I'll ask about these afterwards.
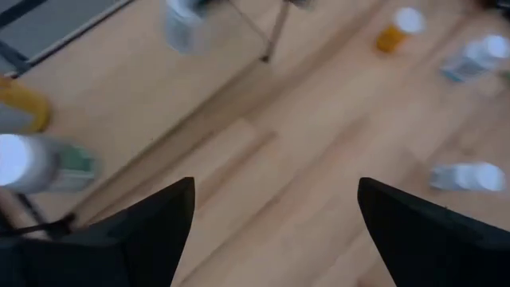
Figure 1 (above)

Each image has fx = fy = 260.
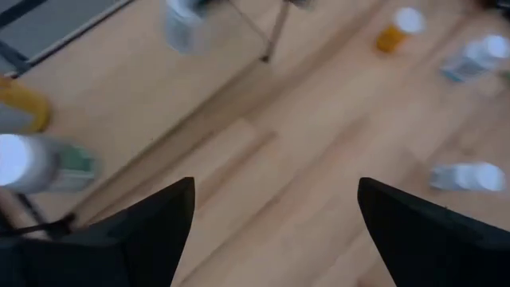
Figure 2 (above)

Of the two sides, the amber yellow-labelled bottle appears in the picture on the left.
